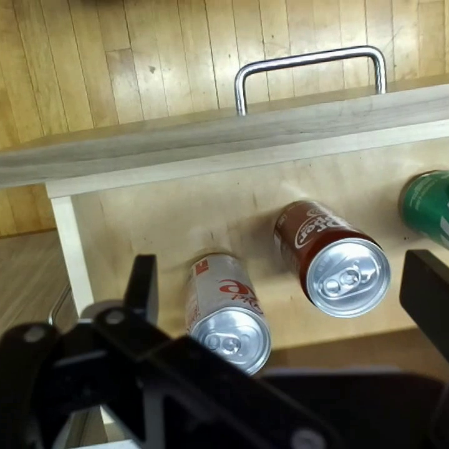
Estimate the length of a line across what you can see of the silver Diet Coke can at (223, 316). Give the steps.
True span ≈ 4.9 cm
Edges: (187, 331), (258, 303)
Span in pixels = √((258 - 187)² + (331 - 303)²) = 76 px
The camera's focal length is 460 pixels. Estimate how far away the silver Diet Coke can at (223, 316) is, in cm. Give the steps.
Distance from the camera = focal length · true span / span in pixels = 460 · 4.9 / 76 = 29.7 cm
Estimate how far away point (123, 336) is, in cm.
10.9
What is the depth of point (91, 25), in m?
0.982
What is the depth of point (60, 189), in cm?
27.3
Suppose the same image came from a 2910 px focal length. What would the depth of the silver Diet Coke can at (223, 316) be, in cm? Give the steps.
Distance from the camera = focal length · true span / span in pixels = 2910 · 4.9 / 76 = 187.6 cm
